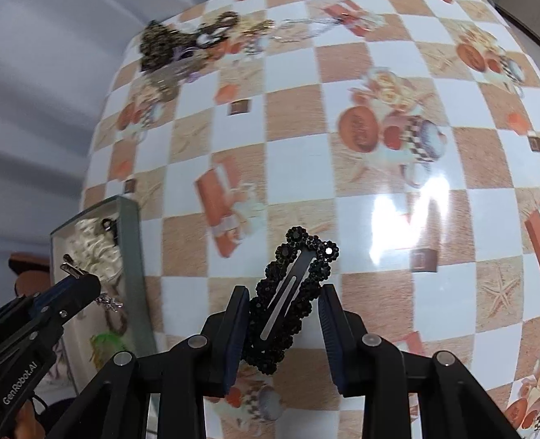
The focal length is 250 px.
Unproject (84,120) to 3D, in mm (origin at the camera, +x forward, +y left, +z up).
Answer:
(400, 390, 211)

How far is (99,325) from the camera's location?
281mm

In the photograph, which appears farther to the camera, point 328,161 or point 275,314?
point 328,161

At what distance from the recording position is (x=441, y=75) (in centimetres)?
20.4

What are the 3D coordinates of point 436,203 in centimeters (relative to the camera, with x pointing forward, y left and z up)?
(19.0, -14.7, 1.5)

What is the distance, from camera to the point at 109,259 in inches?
10.55

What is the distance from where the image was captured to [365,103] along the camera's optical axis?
0.743ft

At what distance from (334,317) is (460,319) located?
0.168 metres

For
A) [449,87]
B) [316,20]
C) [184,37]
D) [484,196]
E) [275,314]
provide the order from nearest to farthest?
[275,314]
[484,196]
[449,87]
[316,20]
[184,37]

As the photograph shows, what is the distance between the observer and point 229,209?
252 mm

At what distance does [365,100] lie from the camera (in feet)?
0.746

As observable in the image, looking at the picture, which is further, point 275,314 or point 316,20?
point 316,20

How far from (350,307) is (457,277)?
0.332 ft

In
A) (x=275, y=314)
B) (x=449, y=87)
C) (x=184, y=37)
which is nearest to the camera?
(x=275, y=314)

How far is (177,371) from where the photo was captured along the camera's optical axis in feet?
0.197

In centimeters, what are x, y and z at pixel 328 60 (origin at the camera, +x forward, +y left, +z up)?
(25.0, -6.5, 18.7)

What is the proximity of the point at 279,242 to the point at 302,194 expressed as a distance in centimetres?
4.8

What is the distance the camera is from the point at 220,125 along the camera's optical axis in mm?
276

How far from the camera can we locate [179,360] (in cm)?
6.5

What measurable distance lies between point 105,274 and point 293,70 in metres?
0.336

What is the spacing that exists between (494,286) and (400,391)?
20.2 cm

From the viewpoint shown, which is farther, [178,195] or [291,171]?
[178,195]

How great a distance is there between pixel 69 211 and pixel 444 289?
0.801m
